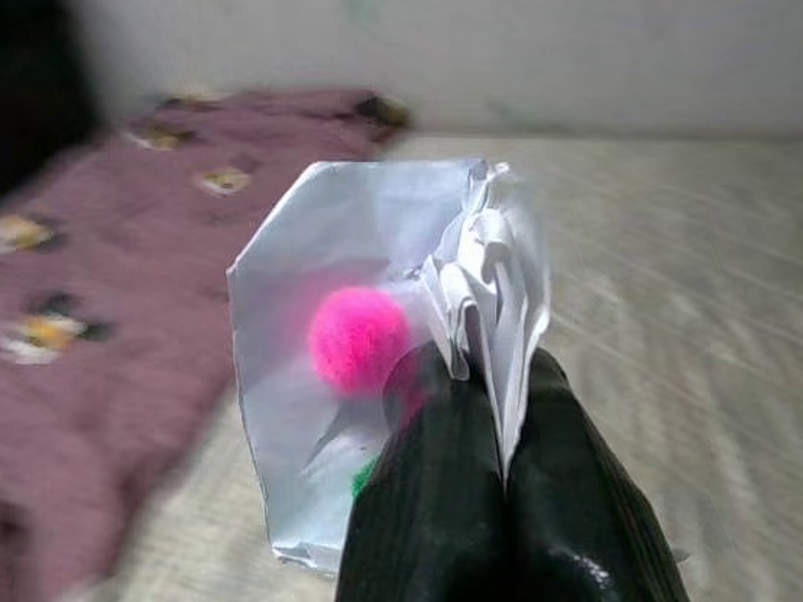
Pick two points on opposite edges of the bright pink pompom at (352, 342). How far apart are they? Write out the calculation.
True size: about 2.0 cm
Opposite edges: (326, 380), (387, 292)
Size in the image = sqrt((387 - 326)^2 + (380 - 292)^2) = 107 px
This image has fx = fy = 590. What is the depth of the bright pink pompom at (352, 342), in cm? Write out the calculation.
Depth = focal length * true size / size in the image = 590 * 2.0 / 107 = 11.0 cm
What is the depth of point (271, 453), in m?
0.11
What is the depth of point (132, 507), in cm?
51.3
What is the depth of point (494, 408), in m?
0.07
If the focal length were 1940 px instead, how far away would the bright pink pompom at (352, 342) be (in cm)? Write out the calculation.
Depth = focal length * true size / size in the image = 1940 * 2.0 / 107 = 36.3 cm
